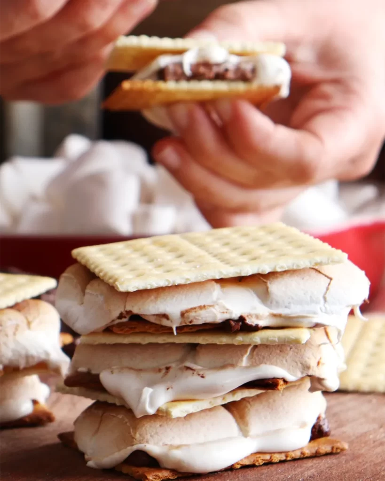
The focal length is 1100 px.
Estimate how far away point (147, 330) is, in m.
0.273
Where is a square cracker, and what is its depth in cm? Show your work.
Position in the image: (205, 257)
Opposite edges: (80, 262), (343, 253)
Apparent span = √((343 - 80)² + (262 - 253)²) = 263 px
Physical span ≈ 6.7 cm
Distance = focal length × physical span / apparent span = 1100 × 6.7 / 263 = 28.0 cm
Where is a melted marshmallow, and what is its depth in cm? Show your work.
Position in the image: (205, 441)
Opposite edges: (78, 445), (323, 414)
Apparent span = √((323 - 78)² + (445 - 414)²) = 247 px
Physical span ≈ 6.2 cm
Distance = focal length × physical span / apparent span = 1100 × 6.2 / 247 = 27.6 cm
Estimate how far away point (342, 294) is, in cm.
27.5
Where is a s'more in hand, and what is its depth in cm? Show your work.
Position in the image: (195, 73)
Opposite edges: (108, 68), (289, 68)
Apparent span = 289 - 108 = 181 px
Physical span ≈ 6.2 cm
Distance = focal length × physical span / apparent span = 1100 × 6.2 / 181 = 37.7 cm
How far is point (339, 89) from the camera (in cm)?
45.1
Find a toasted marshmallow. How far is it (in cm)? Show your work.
Position in the image: (219, 299)
Opposite edges: (56, 304), (366, 295)
Apparent span = √((366 - 56)² + (304 - 295)²) = 310 px
Physical span ≈ 7.6 cm
Distance = focal length × physical span / apparent span = 1100 × 7.6 / 310 = 27.0 cm
